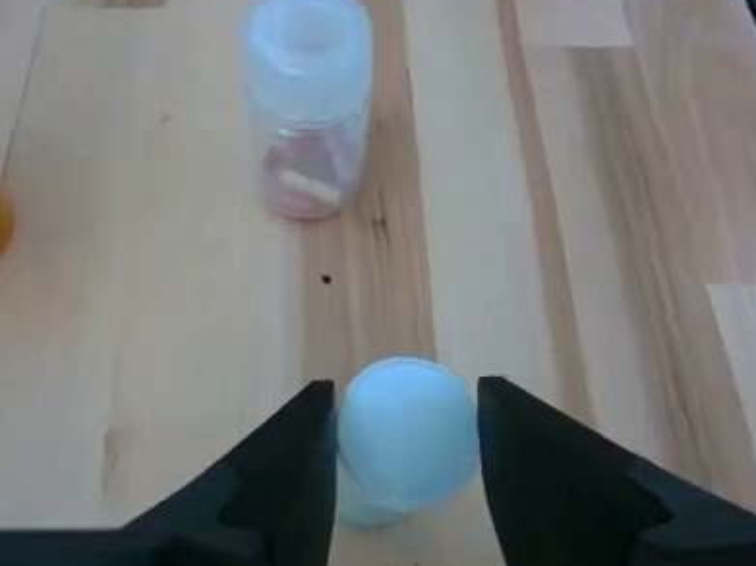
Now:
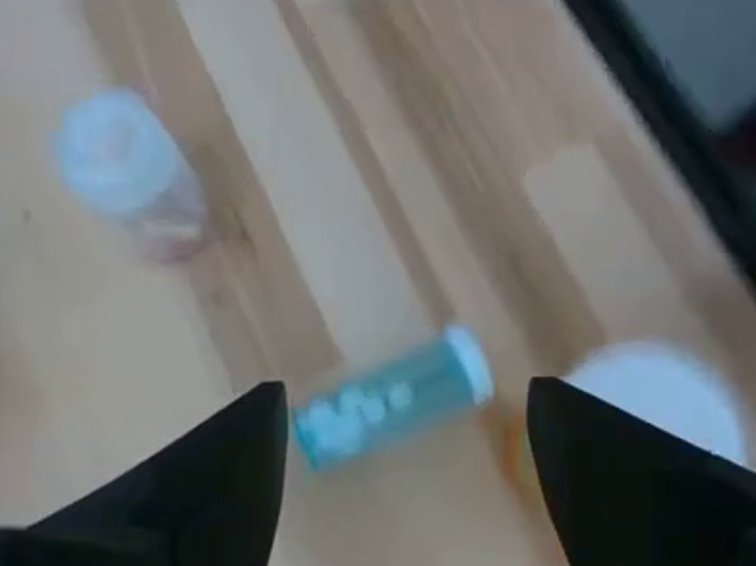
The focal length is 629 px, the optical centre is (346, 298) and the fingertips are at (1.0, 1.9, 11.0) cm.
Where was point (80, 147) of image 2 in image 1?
[275, 27]
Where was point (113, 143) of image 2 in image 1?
[315, 37]
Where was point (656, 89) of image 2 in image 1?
out of view
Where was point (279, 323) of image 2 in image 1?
[384, 332]
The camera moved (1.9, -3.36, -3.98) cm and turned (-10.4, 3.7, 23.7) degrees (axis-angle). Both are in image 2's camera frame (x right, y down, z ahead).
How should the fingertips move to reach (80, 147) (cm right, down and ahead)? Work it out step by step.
Match in image 1: (275, 27)
Lens distortion: small
Corrected for the turn = (275, 27) rotated by (10.4, -3.7, -23.7) degrees = (85, -55)
Parallax in y = -55 - 147 = -202 px
Pixels from centre = -55 - 298 = -353 px
Depth = (focal length * move down - pixels from centre * move ahead) / parallax = (629 * (-3.36) - (-353) * (-3.98)) / (-202) = (-2113.44 - 1404.94) / (-202) = -3518.38 / (-202) = 17.4 cm
Right of the camera = (x - centre x) * depth / focal length = (80 - 346) * 17.4 / 629 = -7.4 cm
Down from the camera = (y - centre y) * depth / focal length = (147 - 298) * 17.4 / 629 = -4.2 cm
Offset = (right, down, depth) - fingertips = (-7.4, -4.2, 17.4) - (1.0, 1.9, 11.0) = (-8.4, -6.1, 6.4) cm
Between the fingers? no
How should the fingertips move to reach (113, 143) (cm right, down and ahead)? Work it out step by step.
Match in image 1: (315, 37)
Lens distortion: small
Corrected for the turn = (315, 37) rotated by (10.4, -3.7, -23.7) degrees = (132, -61)
Parallax in y = -61 - 143 = -204 px
Pixels from centre = -61 - 298 = -359 px
Depth = (focal length * move down - pixels from centre * move ahead) / parallax = (629 * (-3.36) - (-359) * (-3.98)) / (-204) = (-2113.44 - 1428.82) / (-204) = -3542.26 / (-204) = 17.4 cm
Right of the camera = (x - centre x) * depth / focal length = (113 - 346) * 17.4 / 629 = -6.4 cm
Down from the camera = (y - centre y) * depth / focal length = (143 - 298) * 17.4 / 629 = -4.3 cm
Offset = (right, down, depth) - fingertips = (-6.4, -4.3, 17.4) - (1.0, 1.9, 11.0) = (-7.4, -6.2, 6.4) cm
Between the fingers? no
